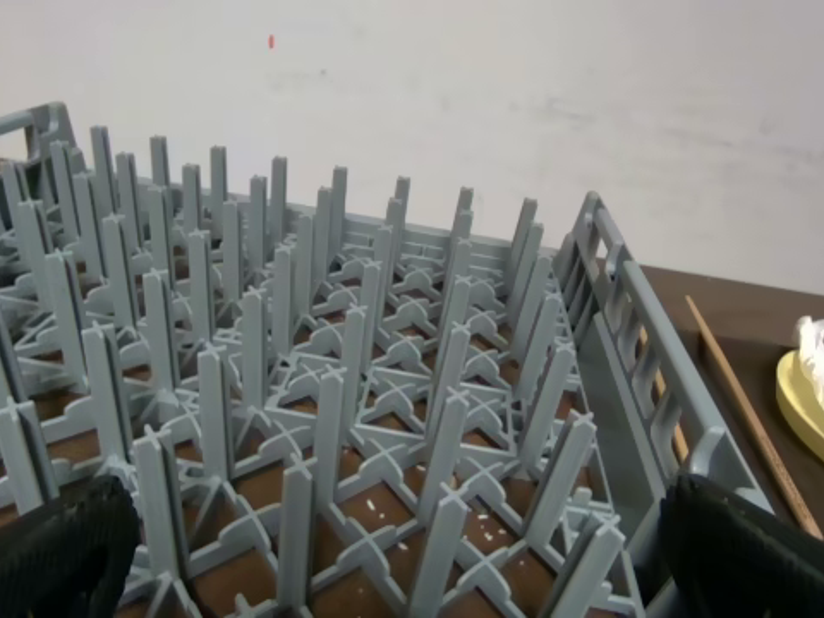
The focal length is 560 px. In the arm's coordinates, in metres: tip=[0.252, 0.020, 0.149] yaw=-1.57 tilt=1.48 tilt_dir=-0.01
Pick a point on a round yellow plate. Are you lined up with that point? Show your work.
Round yellow plate: pixel (802, 411)
Where the gripper would land, going straight down: below the image
Offset right in the image ~ 0.299 m
Offset up in the image ~ 0.221 m
Image right, in the arm's axes = (cos(yaw), sin(yaw)) = (cos(-1.57), sin(-1.57)) = (0.001, -1.000)
Image up, in the arm's axes = (-sin(yaw), cos(yaw)) = (1.000, 0.001)
Move = offset right * image right + offset up * image up = 0.299 * (0.001, -1.000) + 0.221 * (1.000, 0.001) = (0.221, -0.299) m
Goal = tip + move = (0.252, 0.020) + (0.221, -0.299) = (0.473, -0.279) m
Length of the move = sqrt(0.221**2 + (-0.299)**2) = 0.372 m
Lined up (within 0.02 m)? 0.372 >= 0.02, so no
